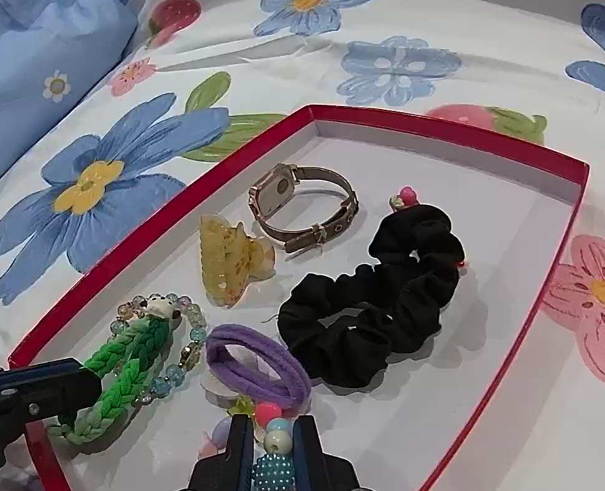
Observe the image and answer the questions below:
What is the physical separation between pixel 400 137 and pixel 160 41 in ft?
1.42

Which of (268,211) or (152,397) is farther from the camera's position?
(268,211)

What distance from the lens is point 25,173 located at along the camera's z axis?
1.334ft

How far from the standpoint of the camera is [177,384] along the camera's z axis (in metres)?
0.16

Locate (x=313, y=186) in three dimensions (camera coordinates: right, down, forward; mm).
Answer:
(7, -38, 246)

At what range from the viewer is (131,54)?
531 millimetres

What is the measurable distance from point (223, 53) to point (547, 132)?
0.35 m

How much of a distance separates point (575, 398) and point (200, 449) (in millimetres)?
154

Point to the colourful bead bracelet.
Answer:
(276, 485)

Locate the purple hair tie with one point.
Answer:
[254,367]

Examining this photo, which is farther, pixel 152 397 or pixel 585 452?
pixel 152 397

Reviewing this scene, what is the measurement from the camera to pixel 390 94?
30.3 centimetres

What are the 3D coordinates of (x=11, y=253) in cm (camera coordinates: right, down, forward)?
(-28.2, -0.8, 29.8)

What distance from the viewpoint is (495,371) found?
128mm

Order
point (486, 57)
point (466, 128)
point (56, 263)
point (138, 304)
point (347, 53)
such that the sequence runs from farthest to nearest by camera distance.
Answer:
point (347, 53), point (486, 57), point (56, 263), point (466, 128), point (138, 304)

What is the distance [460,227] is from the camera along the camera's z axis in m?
0.19

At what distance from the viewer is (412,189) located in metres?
0.22

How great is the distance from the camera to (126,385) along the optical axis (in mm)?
152

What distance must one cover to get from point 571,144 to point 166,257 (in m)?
0.28
